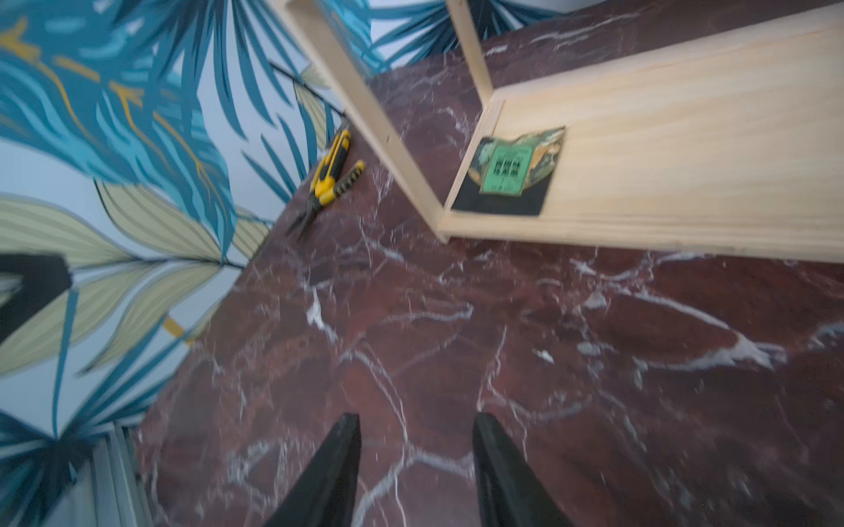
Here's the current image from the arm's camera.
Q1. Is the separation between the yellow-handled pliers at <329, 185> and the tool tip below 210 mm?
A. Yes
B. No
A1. B

